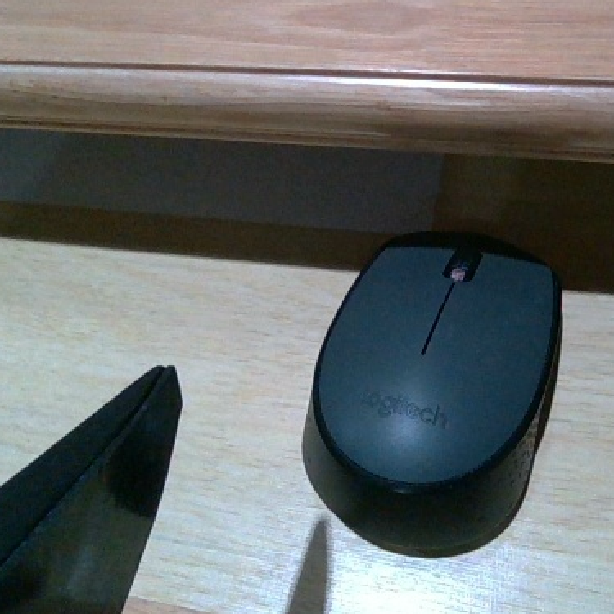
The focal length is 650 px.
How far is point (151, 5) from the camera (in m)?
0.186
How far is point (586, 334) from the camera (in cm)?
19.3
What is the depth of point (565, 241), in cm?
21.4
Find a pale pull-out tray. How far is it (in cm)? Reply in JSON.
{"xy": [46, 364], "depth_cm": 21.0}
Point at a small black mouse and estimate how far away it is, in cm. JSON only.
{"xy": [439, 390], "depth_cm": 15.8}
